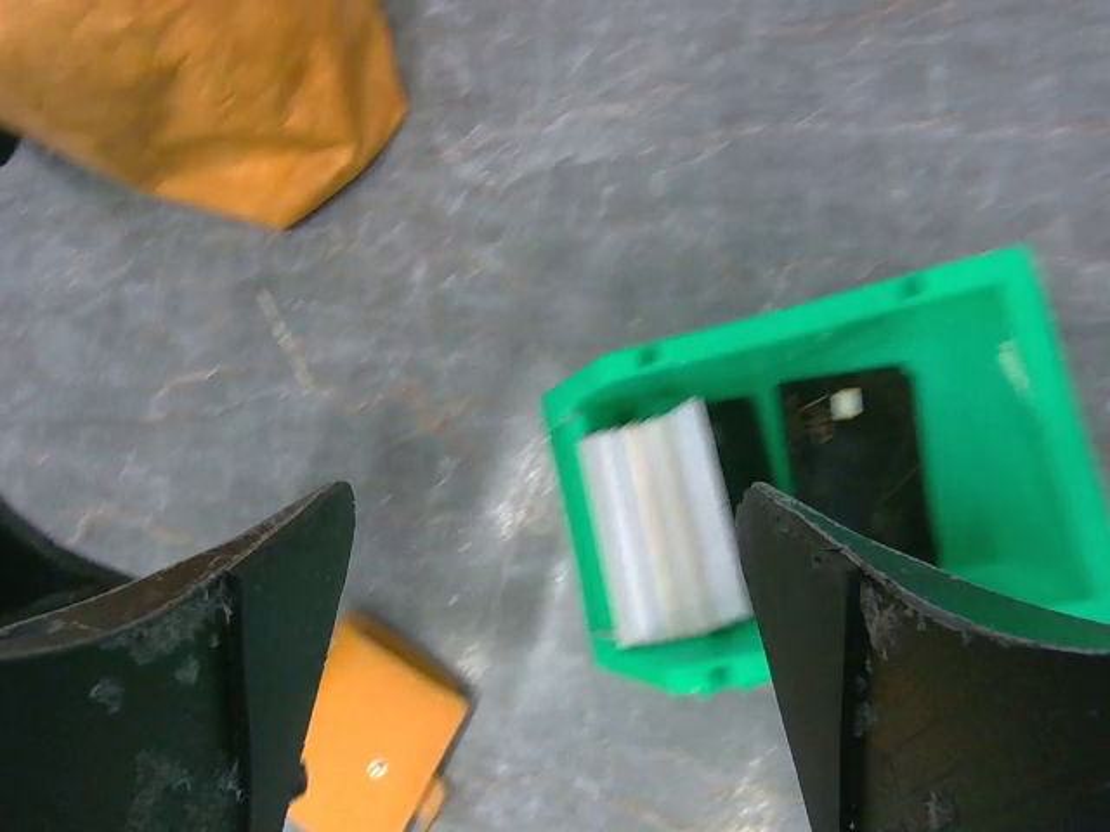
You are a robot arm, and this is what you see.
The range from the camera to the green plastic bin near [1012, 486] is 0.26m.
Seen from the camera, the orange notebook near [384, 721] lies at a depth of 0.33m.
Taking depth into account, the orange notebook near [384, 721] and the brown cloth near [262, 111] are 0.30m apart.
